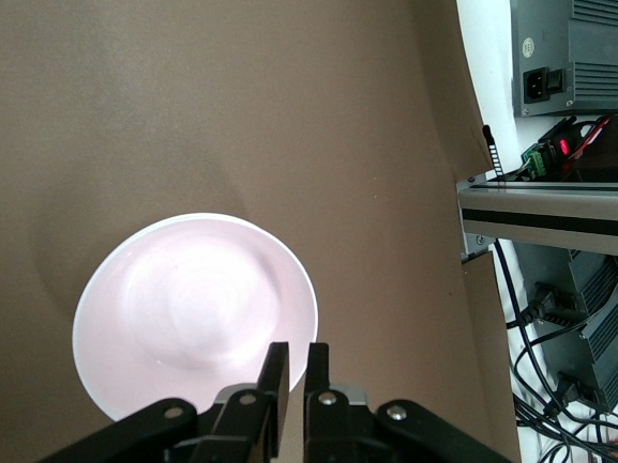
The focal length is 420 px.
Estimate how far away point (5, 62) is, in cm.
21.4
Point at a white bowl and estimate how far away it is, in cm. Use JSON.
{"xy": [180, 313], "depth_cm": 25.1}
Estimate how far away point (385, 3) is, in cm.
32.4
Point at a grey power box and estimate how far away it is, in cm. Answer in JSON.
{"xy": [587, 32], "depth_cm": 37.2}
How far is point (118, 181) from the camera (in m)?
0.243
